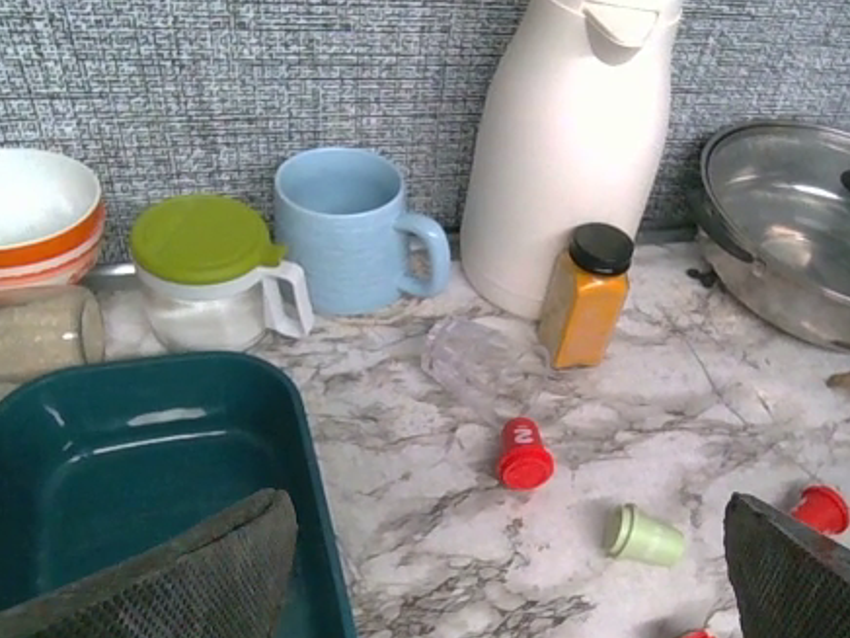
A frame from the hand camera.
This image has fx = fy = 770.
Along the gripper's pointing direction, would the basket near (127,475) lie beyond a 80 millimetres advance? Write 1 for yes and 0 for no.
1

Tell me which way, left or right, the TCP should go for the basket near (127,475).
Left.

